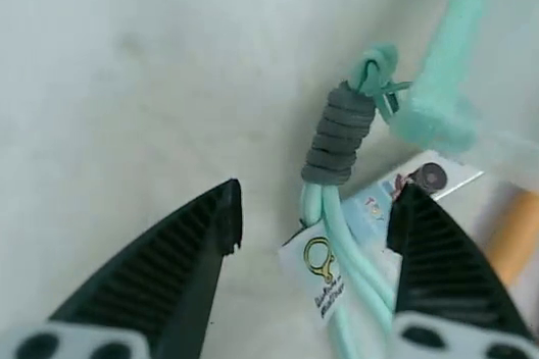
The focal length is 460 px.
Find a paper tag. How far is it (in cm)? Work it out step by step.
Location: (308, 260)
Edge pixels: (297, 233), (333, 311)
Apparent size = sqrt((333 - 297)**2 + (311 - 233)**2) = 86 px
Actual size ~ 3.3 cm
Depth = focal length * actual size / apparent size = 460 * 3.3 / 86 = 17.7 cm
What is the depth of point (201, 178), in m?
0.200
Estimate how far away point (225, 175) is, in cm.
19.7
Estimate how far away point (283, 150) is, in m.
0.192
